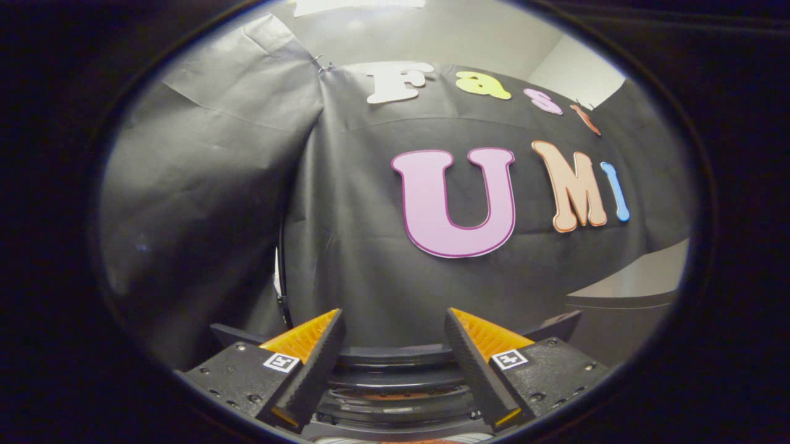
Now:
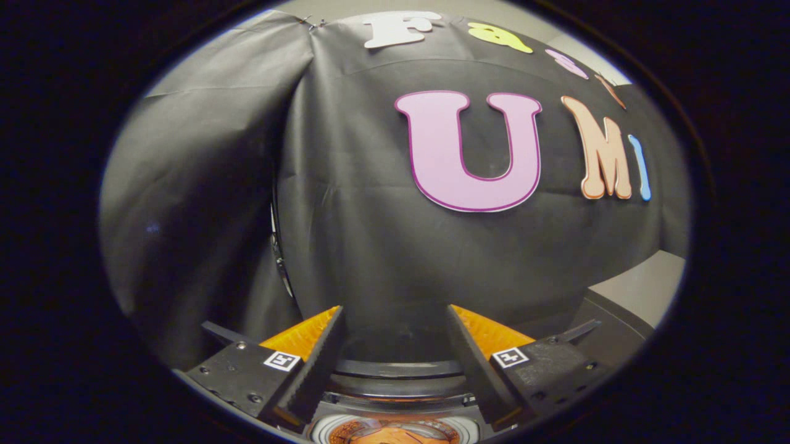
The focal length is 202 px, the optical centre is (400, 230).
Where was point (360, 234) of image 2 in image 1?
[358, 276]
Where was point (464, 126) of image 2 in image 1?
[448, 182]
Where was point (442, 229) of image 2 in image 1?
[432, 272]
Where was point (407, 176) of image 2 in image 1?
[401, 228]
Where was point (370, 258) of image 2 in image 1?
[366, 298]
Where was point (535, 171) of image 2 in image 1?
[510, 217]
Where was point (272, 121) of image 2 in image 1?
[288, 168]
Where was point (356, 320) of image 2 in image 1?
[350, 359]
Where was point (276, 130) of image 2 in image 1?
[291, 177]
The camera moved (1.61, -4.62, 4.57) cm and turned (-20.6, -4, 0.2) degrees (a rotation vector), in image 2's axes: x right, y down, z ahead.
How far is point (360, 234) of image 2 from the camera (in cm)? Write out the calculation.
Match in image 1: (358, 276)
Lens distortion: too large to triangulate
Estimated depth ≈ 35.3 cm
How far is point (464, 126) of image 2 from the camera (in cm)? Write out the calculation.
Match in image 1: (448, 182)
Lens distortion: too large to triangulate
Estimated depth ≈ 31.2 cm
